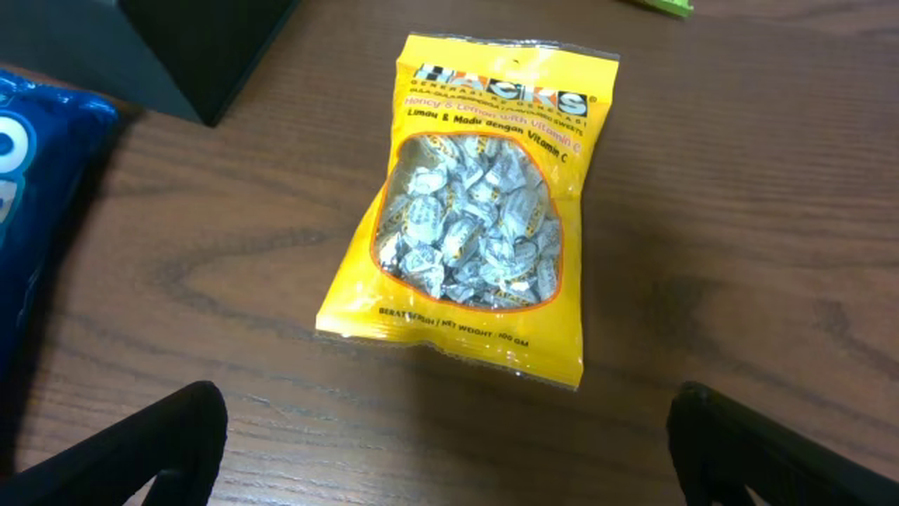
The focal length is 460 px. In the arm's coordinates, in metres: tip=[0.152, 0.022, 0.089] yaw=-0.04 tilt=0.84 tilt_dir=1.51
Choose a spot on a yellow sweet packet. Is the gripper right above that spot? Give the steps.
Yellow sweet packet: at (457, 280)
Where the gripper would land: (440, 434)
Error right in the picture ≈ 0.007 m
Error up in the picture ≈ 0.058 m
Picture right, in the arm's axes = (cos(yaw), sin(yaw)) = (cos(-0.04), sin(-0.04)) = (0.999, -0.040)
Picture up, in the arm's axes = (-sin(yaw), cos(yaw)) = (0.040, 0.999)
Move = error right · picture right + error up · picture up = 0.007 · (0.999, -0.040) + 0.058 · (0.040, 0.999) = (0.009, 0.058) m
New position = tip + move = (0.152, 0.022) + (0.009, 0.058) = (0.161, 0.080) m
Length of the move = √(0.009² + 0.058²) = 0.059 m
Lined up (within 0.02 m)? 0.059 ≥ 0.02, so no
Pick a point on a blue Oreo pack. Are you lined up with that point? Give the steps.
Blue Oreo pack: at (58, 120)
Where the gripper would land: (440, 434)
Error right in the picture ≈ -0.174 m
Error up in the picture ≈ 0.130 m
Picture right, in the arm's axes = (cos(yaw), sin(yaw)) = (cos(-0.04), sin(-0.04)) = (0.999, -0.040)
Picture up, in the arm's axes = (-sin(yaw), cos(yaw)) = (0.040, 0.999)
Move = error right · picture right + error up · picture up = -0.174 · (0.999, -0.040) + 0.130 · (0.040, 0.999) = (-0.169, 0.137) m
New position = tip + move = (0.152, 0.022) + (-0.169, 0.137) = (-0.017, 0.159) m
Length of the move = √((-0.169)² + 0.137²) = 0.218 m
Lined up (within 0.02 m)? 0.218 ≥ 0.02, so no
